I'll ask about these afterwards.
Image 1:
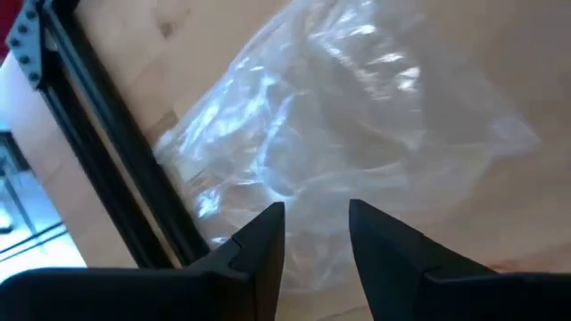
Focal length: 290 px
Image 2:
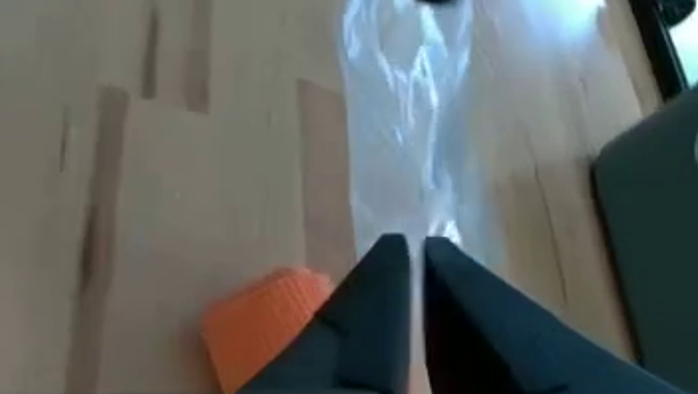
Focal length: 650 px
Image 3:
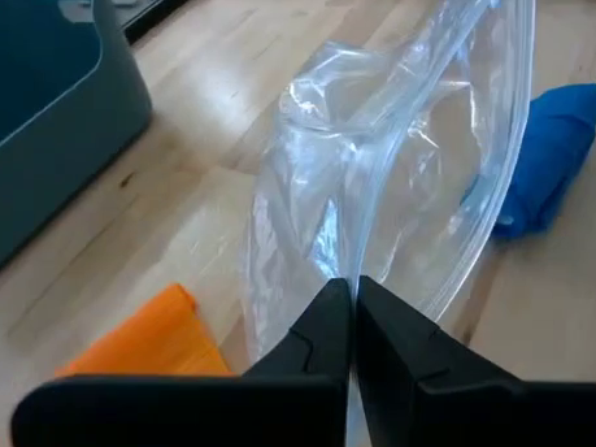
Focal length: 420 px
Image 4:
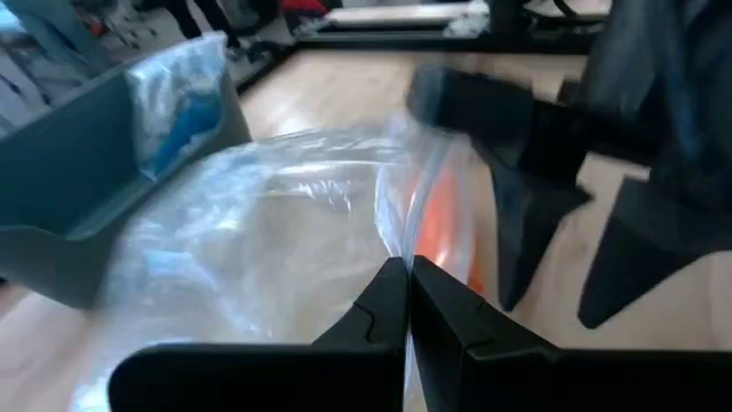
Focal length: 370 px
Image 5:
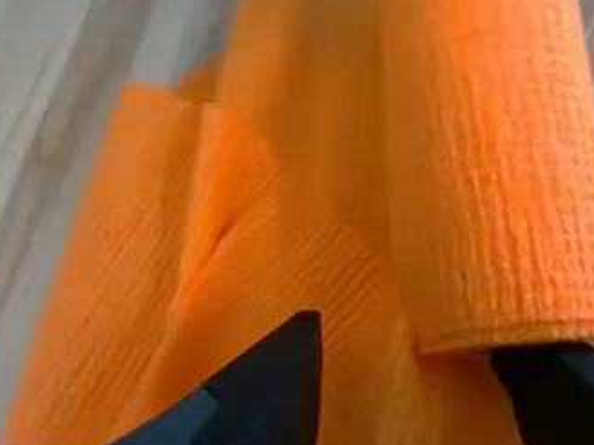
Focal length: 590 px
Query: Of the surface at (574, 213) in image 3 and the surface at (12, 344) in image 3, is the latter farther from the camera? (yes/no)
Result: yes
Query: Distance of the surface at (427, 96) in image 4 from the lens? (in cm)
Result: roughly 12.6 centimeters
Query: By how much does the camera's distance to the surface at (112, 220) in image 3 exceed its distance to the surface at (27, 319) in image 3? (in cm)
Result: roughly 4.3 centimeters
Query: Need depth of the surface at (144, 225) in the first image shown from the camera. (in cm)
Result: roughly 27.9 centimeters
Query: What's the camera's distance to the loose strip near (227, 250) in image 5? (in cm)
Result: roughly 13.8 centimeters
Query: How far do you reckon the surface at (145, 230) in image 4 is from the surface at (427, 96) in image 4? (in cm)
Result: roughly 30.6 centimeters
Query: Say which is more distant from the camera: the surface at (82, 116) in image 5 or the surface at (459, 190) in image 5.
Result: the surface at (82, 116) in image 5
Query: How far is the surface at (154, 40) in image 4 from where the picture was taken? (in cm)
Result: roughly 372.9 centimeters
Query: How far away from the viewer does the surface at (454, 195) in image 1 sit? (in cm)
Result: roughly 18.0 centimeters
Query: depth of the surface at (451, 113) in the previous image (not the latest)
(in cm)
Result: roughly 12.4 centimeters
